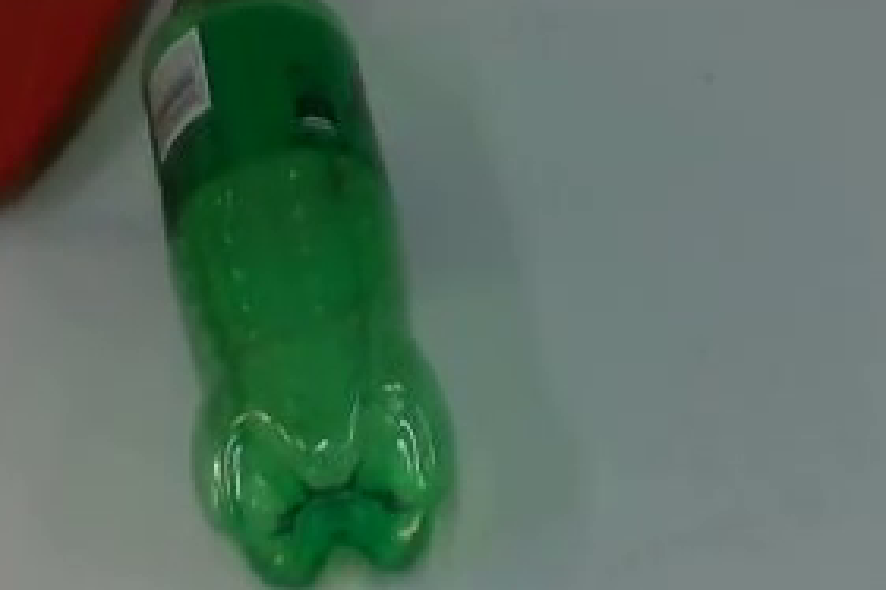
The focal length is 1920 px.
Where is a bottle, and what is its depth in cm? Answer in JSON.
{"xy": [320, 449], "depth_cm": 44.7}
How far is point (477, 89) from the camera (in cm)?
59.2
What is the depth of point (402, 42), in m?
0.608
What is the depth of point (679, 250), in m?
0.547
